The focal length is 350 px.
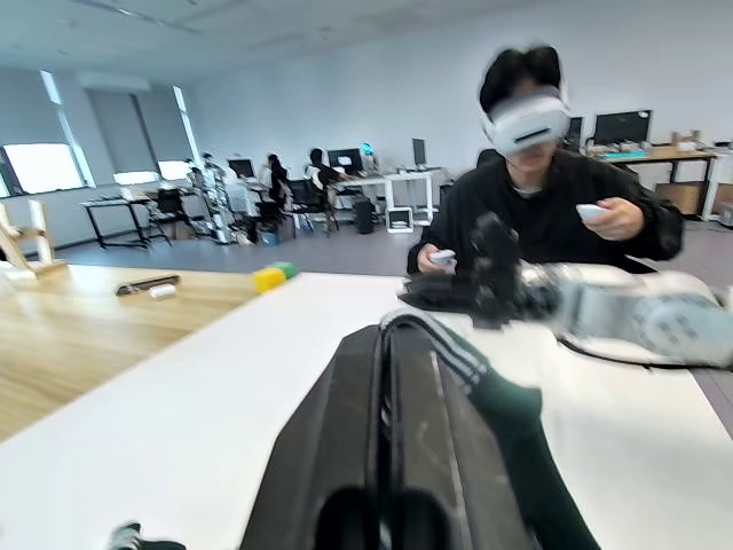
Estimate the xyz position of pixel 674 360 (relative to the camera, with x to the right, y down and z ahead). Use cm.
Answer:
(25.3, 5.2, 29.4)

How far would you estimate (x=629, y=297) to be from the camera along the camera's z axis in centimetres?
28.6

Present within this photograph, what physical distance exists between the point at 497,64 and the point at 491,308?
26.81 inches

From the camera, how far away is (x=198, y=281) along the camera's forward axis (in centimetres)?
85.5

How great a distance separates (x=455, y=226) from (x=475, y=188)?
101mm

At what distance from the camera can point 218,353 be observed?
50.5cm

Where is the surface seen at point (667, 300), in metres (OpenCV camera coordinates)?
(0.230, 0.001, 0.274)

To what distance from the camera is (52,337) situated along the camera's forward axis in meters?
0.614

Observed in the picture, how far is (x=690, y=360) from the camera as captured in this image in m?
0.280

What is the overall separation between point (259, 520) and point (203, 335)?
57.4 centimetres

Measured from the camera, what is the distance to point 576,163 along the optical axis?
77.5 cm

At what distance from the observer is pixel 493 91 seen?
0.744 metres

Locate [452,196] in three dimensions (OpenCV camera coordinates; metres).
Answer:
(0.197, -0.262, 0.881)

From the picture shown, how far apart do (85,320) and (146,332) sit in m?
0.180

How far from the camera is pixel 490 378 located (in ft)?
0.432

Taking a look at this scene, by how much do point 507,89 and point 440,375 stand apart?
83.9 centimetres

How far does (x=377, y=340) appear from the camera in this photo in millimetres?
82
